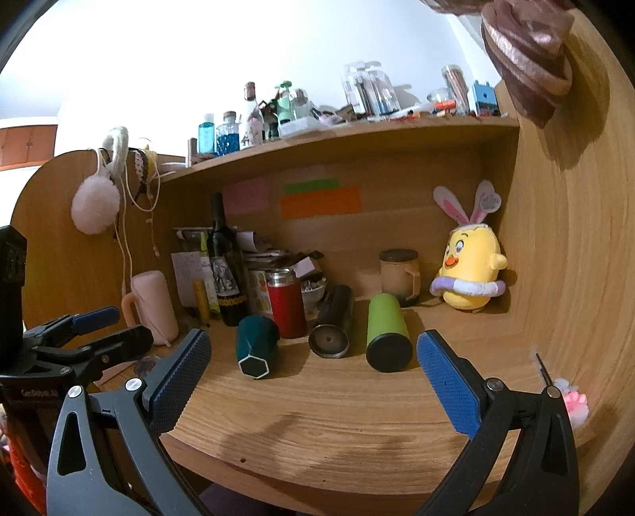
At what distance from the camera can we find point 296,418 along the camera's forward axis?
9.76 inches

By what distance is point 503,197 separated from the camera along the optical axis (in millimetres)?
375

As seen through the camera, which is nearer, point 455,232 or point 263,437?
point 263,437

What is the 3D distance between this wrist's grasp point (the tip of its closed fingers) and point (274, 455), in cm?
18.0

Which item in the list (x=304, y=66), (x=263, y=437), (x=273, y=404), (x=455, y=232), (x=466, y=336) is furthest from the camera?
(x=304, y=66)

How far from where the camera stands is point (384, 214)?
56.4cm

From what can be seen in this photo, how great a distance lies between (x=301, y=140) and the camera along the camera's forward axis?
361 millimetres

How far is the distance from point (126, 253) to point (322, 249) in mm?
482

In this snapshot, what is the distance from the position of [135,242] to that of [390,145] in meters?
0.590

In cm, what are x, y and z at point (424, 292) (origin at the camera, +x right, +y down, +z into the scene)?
(28.2, 7.5, 57.4)

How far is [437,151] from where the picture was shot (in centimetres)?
48.2

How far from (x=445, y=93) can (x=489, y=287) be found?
375 millimetres

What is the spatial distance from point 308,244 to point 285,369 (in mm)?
358

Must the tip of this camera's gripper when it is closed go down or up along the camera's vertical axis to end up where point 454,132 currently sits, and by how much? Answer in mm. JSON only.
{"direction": "up", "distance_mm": 261}

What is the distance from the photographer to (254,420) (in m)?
0.246

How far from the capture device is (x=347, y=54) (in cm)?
48.4

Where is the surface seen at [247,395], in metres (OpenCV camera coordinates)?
(-0.092, 0.184, 0.293)

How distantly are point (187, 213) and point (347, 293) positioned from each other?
48.9 centimetres

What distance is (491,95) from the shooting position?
0.929ft

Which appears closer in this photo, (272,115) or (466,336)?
(466,336)

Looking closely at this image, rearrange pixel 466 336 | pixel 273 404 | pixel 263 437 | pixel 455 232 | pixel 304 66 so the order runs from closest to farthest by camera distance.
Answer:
pixel 263 437, pixel 273 404, pixel 466 336, pixel 455 232, pixel 304 66

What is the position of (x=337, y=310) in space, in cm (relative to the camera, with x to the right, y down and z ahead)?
(4.1, 8.2, 41.1)

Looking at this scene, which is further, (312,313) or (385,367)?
(312,313)

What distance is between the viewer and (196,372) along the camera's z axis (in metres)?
0.089

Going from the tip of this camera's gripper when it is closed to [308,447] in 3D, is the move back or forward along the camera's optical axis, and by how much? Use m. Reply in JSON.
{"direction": "forward", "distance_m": 0.073}

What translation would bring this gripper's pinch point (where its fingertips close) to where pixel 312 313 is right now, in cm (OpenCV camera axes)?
(-0.3, 7.9, 42.3)

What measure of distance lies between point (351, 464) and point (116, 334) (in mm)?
227
